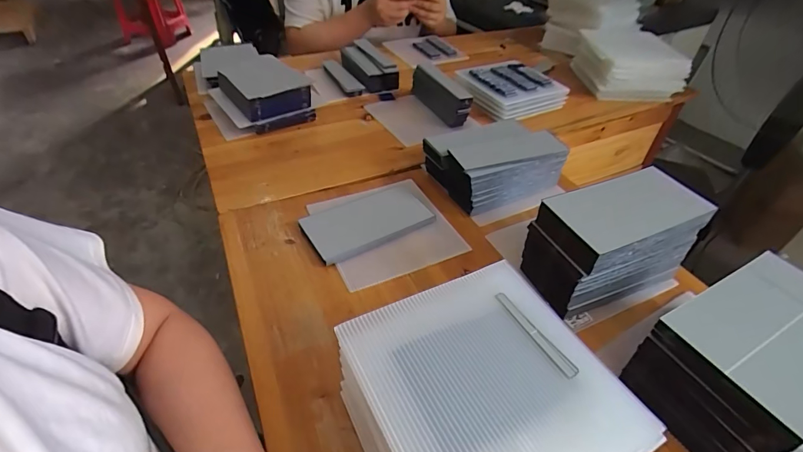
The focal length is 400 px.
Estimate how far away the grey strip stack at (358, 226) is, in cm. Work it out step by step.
Opposite edges: (311, 244), (419, 200)
True size: about 15.1 cm
Apparent size = sqrt((419 - 311)^2 + (244 - 200)^2) = 117 px
Distance = focal length * true size / apparent size = 400 * 15.1 / 117 = 51.6 cm
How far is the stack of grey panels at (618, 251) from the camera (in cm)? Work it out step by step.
Opposite edges: (523, 274), (714, 204)
True size: about 22.1 cm
Apparent size = sqrt((714 - 523)^2 + (274 - 204)^2) = 203 px
Distance = focal length * true size / apparent size = 400 * 22.1 / 203 = 43.5 cm
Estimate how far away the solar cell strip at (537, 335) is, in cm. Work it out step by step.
Opposite edges: (495, 296), (575, 376)
True size: about 8.4 cm
Apparent size = sqrt((575 - 495)^2 + (376 - 296)^2) = 113 px
Distance = focal length * true size / apparent size = 400 * 8.4 / 113 = 29.7 cm
